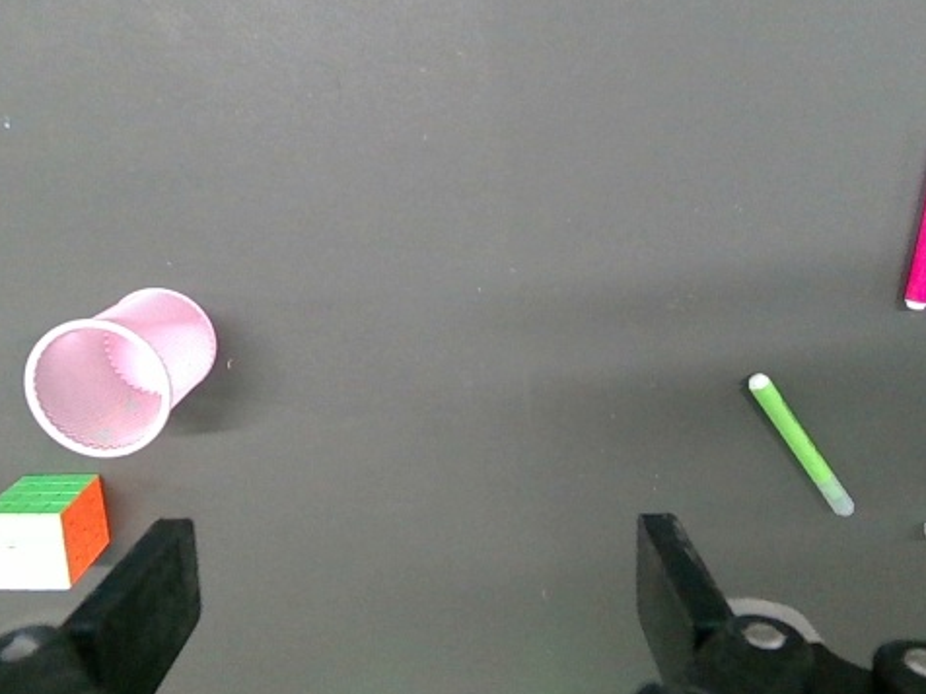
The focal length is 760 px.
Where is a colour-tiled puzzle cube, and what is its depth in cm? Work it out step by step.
Pixel: (43, 529)
Edges: (41, 475), (41, 589)
Size in the image = 589 - 475 = 114 px
Physical size ≈ 8.3 cm
Depth = focal length * physical size / size in the image = 760 * 8.3 / 114 = 55.3 cm
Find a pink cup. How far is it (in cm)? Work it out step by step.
Pixel: (107, 374)
Edges: (35, 415), (215, 336)
Size in the image = sqrt((215 - 35)^2 + (415 - 336)^2) = 197 px
Physical size ≈ 12.6 cm
Depth = focal length * physical size / size in the image = 760 * 12.6 / 197 = 48.6 cm
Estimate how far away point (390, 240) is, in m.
0.535
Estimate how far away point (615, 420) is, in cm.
56.3
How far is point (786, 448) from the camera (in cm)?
56.5
